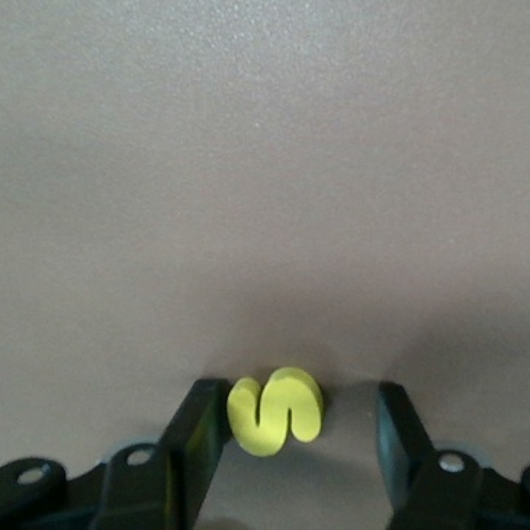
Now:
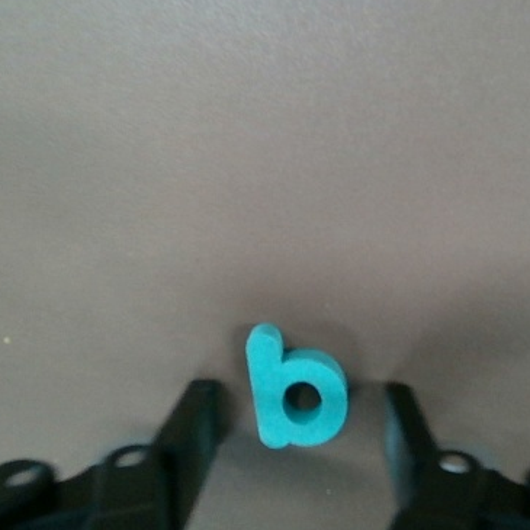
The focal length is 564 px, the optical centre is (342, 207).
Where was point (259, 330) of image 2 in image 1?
out of view
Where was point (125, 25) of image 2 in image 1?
[31, 247]
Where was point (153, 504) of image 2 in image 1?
on the gripper
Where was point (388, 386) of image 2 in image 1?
moved
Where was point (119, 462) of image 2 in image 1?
on the gripper
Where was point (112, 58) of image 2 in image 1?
[20, 277]
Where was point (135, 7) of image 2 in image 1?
[40, 231]
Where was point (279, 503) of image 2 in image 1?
out of view
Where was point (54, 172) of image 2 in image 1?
out of view
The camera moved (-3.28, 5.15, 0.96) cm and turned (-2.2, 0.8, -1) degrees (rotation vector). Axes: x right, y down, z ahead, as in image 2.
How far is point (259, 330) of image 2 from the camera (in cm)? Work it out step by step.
In image 1: out of view, so can't triangulate
Depth ~ 14.7 cm
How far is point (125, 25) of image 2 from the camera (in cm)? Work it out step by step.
In image 1: (31, 247)
Lens distortion: small
With the camera's turn undone = (31, 247) rotated by (2.2, -0.8, 1) degrees = (21, 220)
Shift in y = 220 - 25 = 195 px
Pixels from centre = 220 - 207 = 13 px
Depth = (focal length * move down - pixels from centre * move ahead) / shift = (564 * 5.15 - 13 * 0.96) / 195 = (2904.6 - 12.48) / 195 = 2892.12 / 195 = 14.8 cm
